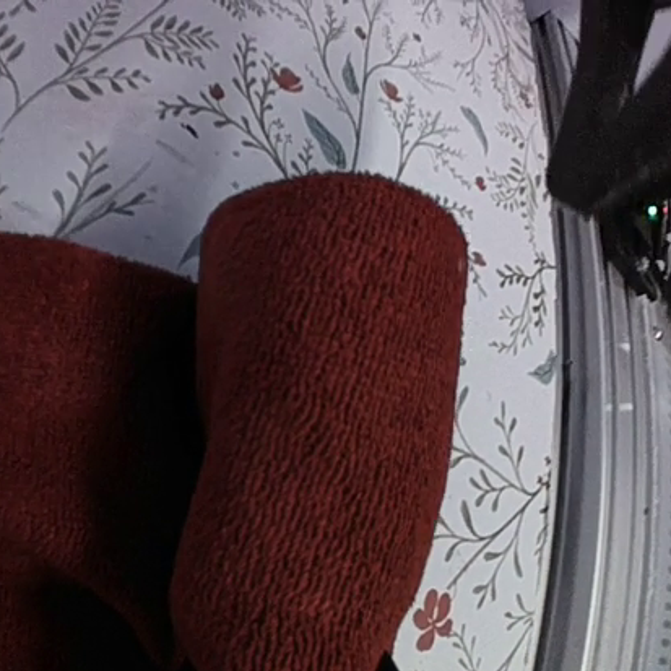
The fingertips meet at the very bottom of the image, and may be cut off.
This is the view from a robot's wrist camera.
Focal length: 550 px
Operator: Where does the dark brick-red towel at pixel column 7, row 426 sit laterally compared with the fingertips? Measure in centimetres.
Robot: The side offset from the fingertips to the dark brick-red towel at pixel column 7, row 426 works out to 4.8 cm to the left.
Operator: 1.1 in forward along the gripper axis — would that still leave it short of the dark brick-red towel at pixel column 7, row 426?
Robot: No
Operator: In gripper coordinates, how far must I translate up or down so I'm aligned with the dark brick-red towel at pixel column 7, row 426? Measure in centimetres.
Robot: In the tool frame, the vertical correction needed to align with the dark brick-red towel at pixel column 7, row 426 is 4.3 cm up.
